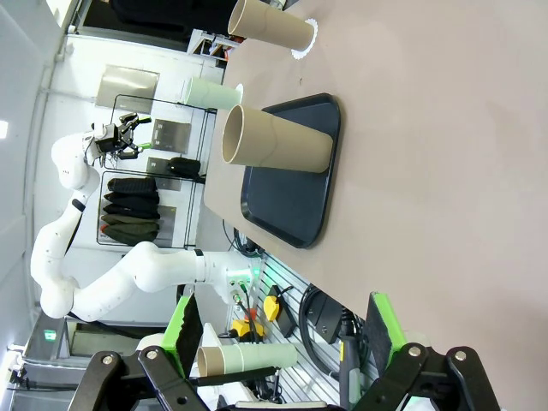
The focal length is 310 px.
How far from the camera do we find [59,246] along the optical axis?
0.788 m

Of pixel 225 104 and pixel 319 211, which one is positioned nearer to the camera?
pixel 319 211

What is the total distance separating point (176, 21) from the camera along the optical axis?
2.012 metres

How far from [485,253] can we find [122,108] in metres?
4.306

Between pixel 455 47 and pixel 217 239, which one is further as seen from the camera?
pixel 217 239

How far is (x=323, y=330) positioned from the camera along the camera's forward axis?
66.9 cm

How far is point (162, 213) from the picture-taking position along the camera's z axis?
4.197 m

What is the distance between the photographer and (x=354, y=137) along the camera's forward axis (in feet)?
1.428

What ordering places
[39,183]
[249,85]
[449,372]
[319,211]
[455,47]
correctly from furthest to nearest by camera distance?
[39,183] → [249,85] → [319,211] → [455,47] → [449,372]

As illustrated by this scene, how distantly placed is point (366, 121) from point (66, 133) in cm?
424.1

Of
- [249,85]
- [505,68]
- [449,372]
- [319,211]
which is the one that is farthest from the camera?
[249,85]

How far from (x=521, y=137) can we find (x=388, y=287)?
0.231 m

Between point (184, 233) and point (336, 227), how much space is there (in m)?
4.192

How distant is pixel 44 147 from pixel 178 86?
6.706ft

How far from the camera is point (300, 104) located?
1.836 ft

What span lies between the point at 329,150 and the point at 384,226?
6.20 inches

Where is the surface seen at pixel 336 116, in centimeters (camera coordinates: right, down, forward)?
(9.5, -15.4, 46.9)

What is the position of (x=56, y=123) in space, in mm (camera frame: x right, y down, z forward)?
(-2917, -1200, 3268)

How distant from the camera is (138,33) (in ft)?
11.461

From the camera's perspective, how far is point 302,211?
53.7 centimetres

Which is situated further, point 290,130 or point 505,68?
point 290,130

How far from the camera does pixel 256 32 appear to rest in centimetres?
51.4

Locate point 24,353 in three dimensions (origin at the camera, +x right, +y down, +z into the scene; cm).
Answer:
(-288.8, 159.6, 244.1)
